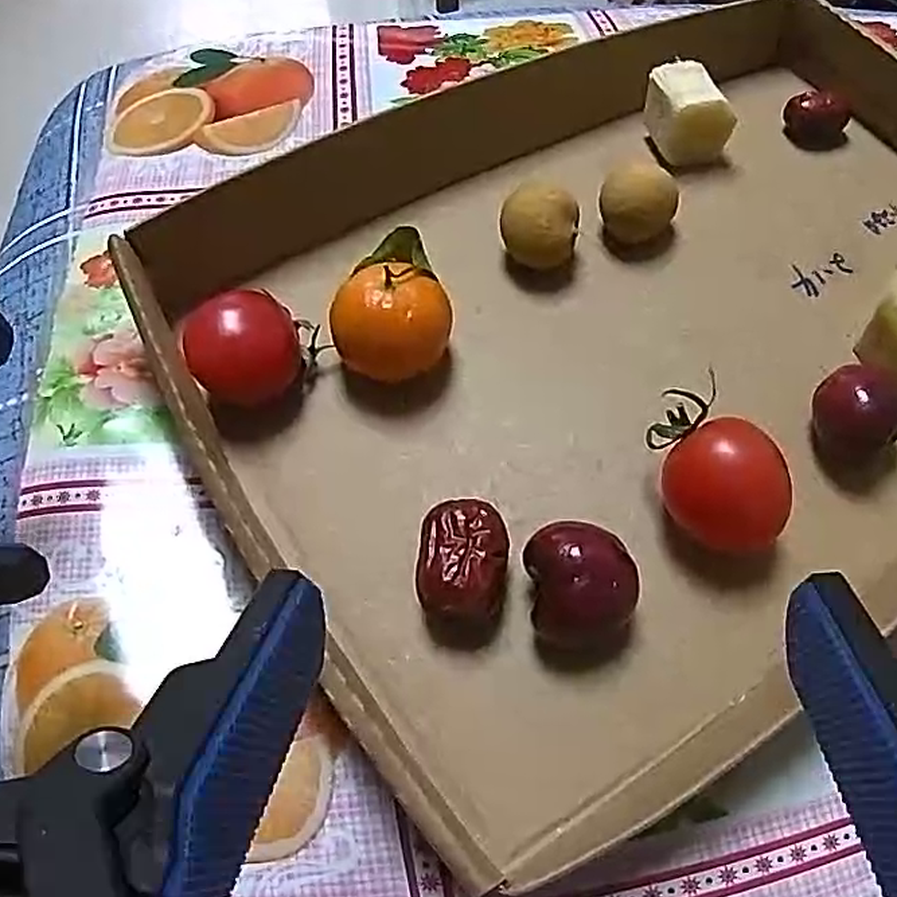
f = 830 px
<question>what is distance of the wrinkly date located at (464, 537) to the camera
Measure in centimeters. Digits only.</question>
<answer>19.4</answer>
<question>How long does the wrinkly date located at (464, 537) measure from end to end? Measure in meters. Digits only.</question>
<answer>0.030</answer>
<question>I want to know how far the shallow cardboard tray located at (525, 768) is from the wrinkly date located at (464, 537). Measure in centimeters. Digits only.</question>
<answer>5.8</answer>
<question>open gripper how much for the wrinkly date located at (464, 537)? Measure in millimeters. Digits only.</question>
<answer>21</answer>
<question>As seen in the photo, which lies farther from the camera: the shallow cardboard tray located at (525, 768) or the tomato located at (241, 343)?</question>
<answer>tomato</answer>
